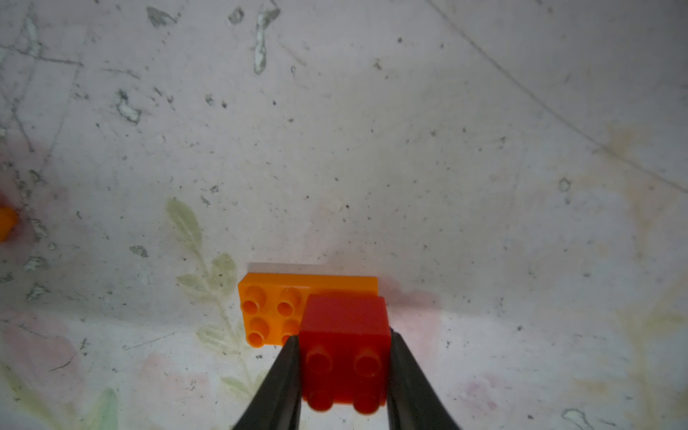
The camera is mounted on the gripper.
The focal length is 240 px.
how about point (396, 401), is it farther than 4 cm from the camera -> Yes
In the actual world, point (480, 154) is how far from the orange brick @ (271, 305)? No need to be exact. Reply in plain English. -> Point (480, 154) and the orange brick @ (271, 305) are 10 cm apart.
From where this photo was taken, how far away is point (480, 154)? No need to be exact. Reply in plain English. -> The camera's distance to point (480, 154) comes out to 9 cm.
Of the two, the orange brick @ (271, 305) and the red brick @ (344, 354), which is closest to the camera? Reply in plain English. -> Of the red brick @ (344, 354) and the orange brick @ (271, 305), the one nearer the lens is the red brick.
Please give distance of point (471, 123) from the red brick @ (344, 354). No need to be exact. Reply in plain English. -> As the crow flies, point (471, 123) to the red brick @ (344, 354) is 9 cm.
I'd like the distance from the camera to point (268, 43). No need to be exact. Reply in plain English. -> The distance from the camera to point (268, 43) is 9 cm.
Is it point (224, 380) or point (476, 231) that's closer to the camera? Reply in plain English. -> Comparing how far point (224, 380) and point (476, 231) are from the camera, the nearer is point (476, 231).
